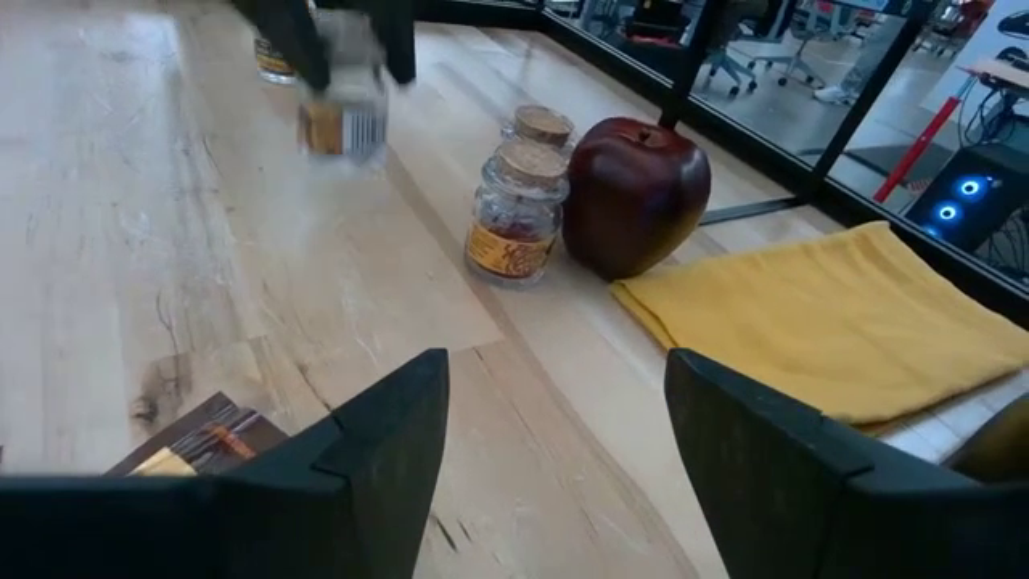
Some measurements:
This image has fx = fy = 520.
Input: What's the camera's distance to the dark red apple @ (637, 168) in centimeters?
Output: 22
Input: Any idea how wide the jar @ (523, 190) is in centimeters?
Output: 4
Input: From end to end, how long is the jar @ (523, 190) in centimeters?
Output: 6
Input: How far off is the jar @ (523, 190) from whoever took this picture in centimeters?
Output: 22
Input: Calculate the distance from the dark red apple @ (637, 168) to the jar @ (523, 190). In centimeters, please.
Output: 5
